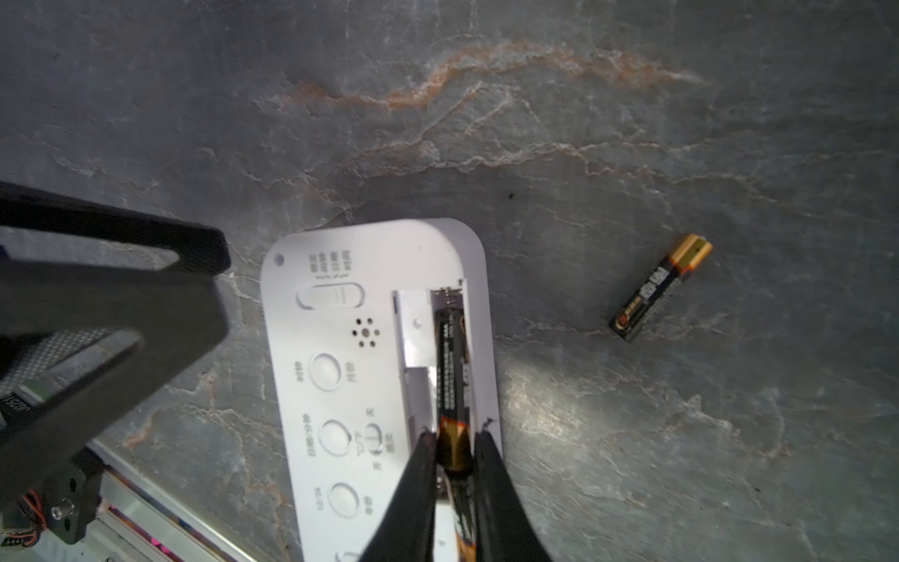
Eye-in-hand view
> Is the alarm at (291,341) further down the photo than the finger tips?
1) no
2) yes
1
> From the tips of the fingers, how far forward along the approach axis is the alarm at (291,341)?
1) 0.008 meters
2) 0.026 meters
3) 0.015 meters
2
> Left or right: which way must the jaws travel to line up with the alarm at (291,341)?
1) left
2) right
1
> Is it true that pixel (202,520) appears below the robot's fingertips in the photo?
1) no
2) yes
2
